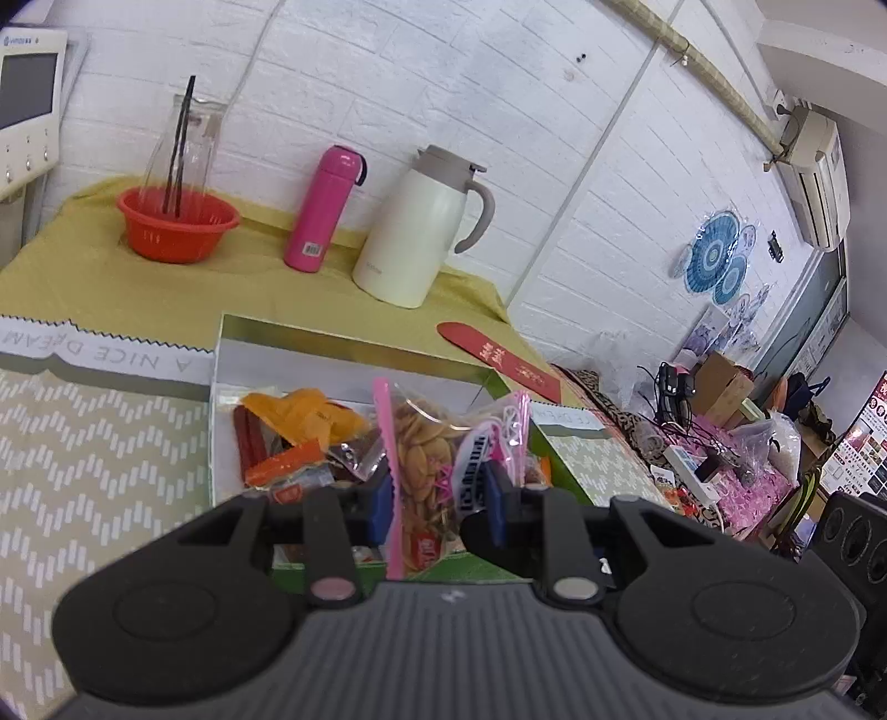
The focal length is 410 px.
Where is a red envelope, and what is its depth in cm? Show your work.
Position in the image: (499, 354)
Edge pixels: (441, 323), (561, 395)
Apparent size = √((561 - 441)² + (395 - 323)²) = 140 px
Real size ≈ 23.1 cm
Depth = focal length · real size / apparent size = 410 · 23.1 / 140 = 67.7 cm
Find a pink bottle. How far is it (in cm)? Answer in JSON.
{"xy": [325, 207], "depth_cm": 55.7}
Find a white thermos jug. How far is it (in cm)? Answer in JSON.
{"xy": [421, 227], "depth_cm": 60.7}
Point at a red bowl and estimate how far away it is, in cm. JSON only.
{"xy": [177, 229], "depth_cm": 37.8}
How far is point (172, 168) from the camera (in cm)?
37.7
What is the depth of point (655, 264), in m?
1.06
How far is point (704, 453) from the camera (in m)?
1.05
